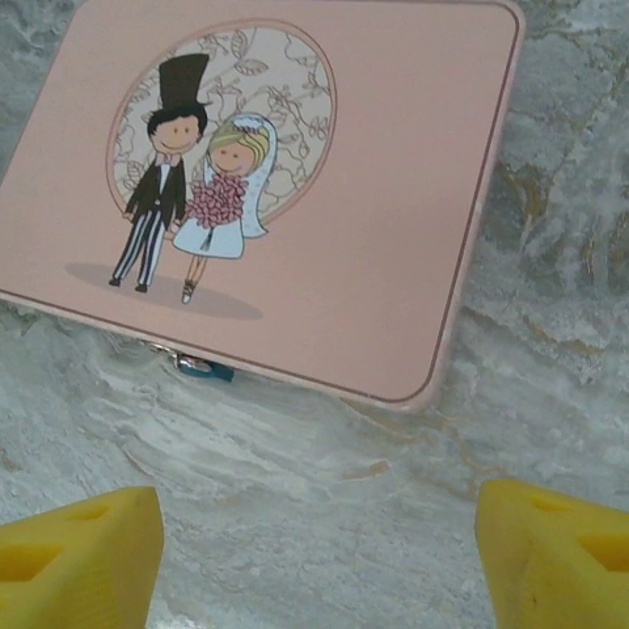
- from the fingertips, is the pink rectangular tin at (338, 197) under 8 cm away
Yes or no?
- no
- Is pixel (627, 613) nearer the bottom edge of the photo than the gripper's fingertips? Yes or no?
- yes
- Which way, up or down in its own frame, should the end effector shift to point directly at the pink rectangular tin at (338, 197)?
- up
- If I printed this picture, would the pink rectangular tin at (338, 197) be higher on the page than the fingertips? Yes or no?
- yes
